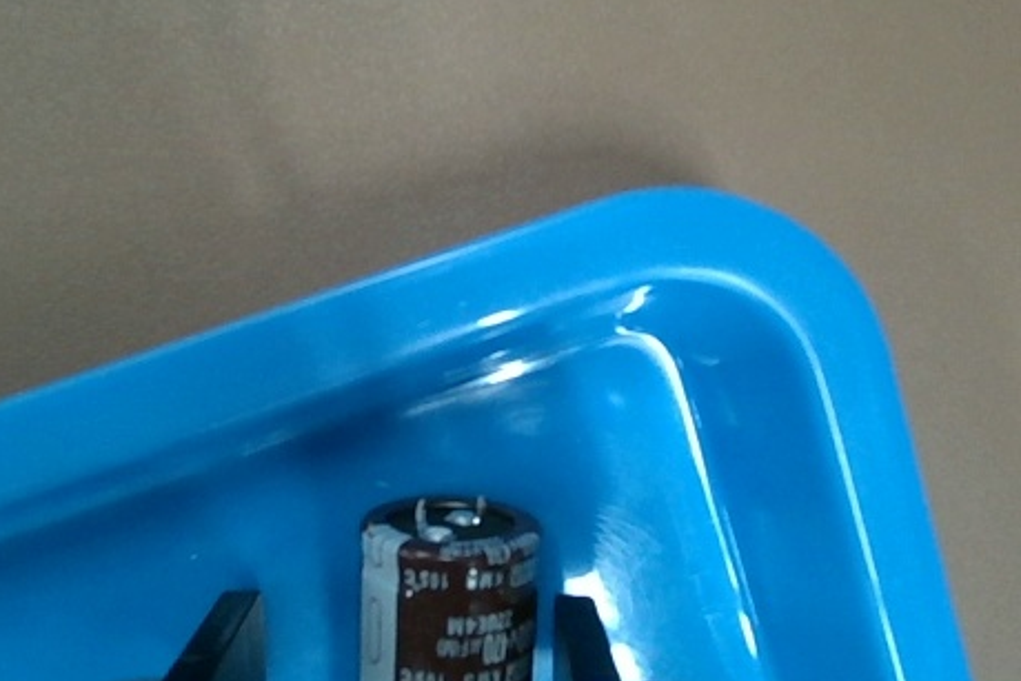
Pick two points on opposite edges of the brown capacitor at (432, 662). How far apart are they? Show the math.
True size ≈ 2.7 cm
Opposite edges: (360, 661), (530, 664)
Size in pixels = √((530 − 360)² + (664 − 661)²) = 170 px
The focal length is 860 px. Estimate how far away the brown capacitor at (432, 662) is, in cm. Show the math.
Distance from the camera = focal length × true size / size in pixels = 860 × 2.7 / 170 = 13.7 cm
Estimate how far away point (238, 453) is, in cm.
14.8
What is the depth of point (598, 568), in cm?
16.2
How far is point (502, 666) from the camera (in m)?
0.13
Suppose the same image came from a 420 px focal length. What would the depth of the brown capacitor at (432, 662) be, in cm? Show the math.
Distance from the camera = focal length × true size / size in pixels = 420 × 2.7 / 170 = 6.7 cm
